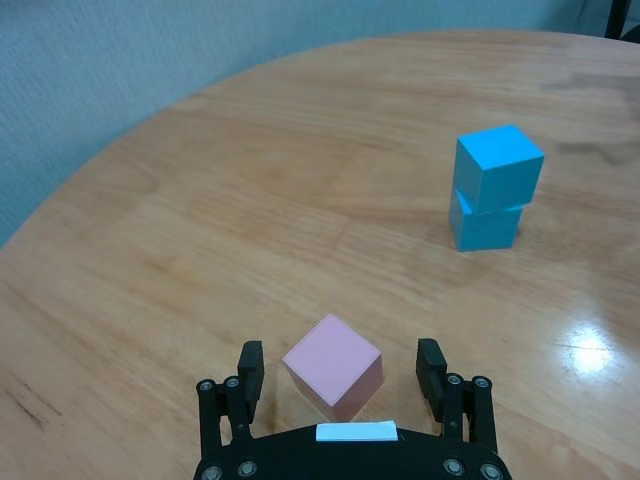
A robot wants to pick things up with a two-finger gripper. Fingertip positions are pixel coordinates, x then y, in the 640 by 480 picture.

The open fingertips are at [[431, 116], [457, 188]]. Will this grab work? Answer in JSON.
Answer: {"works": false, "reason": "finger_hits_object"}

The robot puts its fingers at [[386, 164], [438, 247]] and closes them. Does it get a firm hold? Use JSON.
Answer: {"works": false, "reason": "misses"}

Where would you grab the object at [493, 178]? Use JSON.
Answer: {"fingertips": [[438, 200], [541, 184]]}

